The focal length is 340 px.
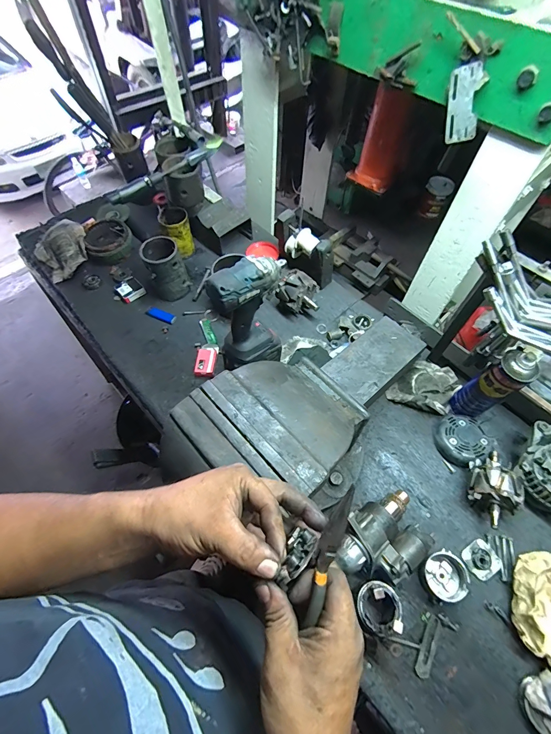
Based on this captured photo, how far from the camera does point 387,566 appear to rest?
53.9 centimetres

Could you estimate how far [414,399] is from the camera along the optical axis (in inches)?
28.84

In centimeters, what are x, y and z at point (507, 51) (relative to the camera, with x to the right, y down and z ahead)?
(35.3, -48.0, 52.1)

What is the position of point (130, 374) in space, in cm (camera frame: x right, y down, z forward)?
(-33.7, 1.8, 79.5)

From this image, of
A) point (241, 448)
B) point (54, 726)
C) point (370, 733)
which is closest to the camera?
point (54, 726)

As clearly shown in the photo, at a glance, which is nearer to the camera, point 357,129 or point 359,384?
point 359,384

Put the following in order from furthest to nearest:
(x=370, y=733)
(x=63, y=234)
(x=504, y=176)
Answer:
1. (x=370, y=733)
2. (x=63, y=234)
3. (x=504, y=176)

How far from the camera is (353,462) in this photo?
2.117ft

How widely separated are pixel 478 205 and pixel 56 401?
71.32 inches

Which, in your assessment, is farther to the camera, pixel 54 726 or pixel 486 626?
pixel 486 626

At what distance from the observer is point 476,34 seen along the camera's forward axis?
52.5 centimetres

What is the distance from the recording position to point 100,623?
274 millimetres

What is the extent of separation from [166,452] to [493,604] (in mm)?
583

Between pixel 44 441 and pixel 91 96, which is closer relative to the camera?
pixel 91 96

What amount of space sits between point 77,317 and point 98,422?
2.778 feet

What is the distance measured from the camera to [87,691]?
8.63 inches

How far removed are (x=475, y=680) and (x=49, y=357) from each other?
198.0 cm

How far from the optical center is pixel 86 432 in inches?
61.81

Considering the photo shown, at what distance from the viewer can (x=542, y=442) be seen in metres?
0.65

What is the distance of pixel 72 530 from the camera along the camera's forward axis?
0.31 m

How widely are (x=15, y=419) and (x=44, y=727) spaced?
1.78 metres

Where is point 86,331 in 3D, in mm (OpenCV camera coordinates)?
(-488, -92, 887)

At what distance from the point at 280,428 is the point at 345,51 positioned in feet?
2.50
